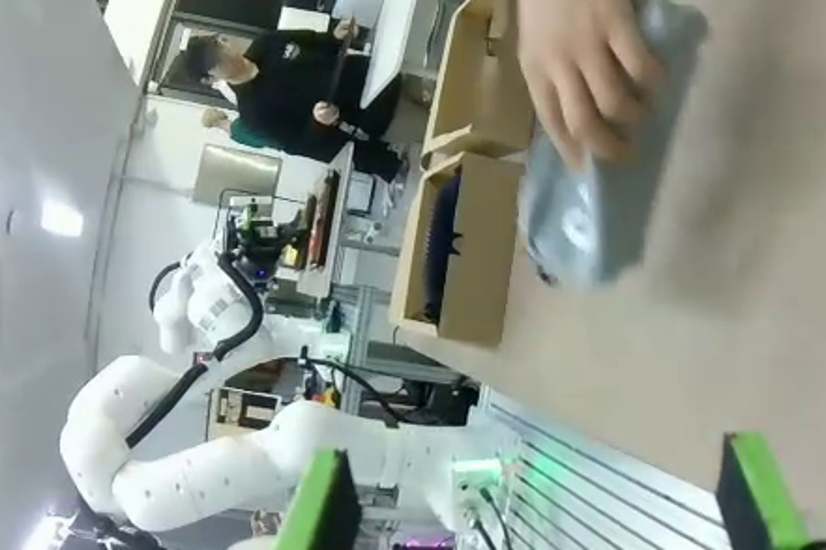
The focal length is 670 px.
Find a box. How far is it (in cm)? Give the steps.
Position in the image: (471, 313)
Endpoints: (442, 338), (475, 154)
Span in the image = √((475 - 442)² + (338 - 154)²) = 187 px
Real span ≈ 23.7 cm
Depth = focal length × real span / span in the image = 670 × 23.7 / 187 = 84.9 cm
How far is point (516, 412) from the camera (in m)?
1.100
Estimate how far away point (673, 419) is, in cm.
51.9
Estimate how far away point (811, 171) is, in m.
0.421
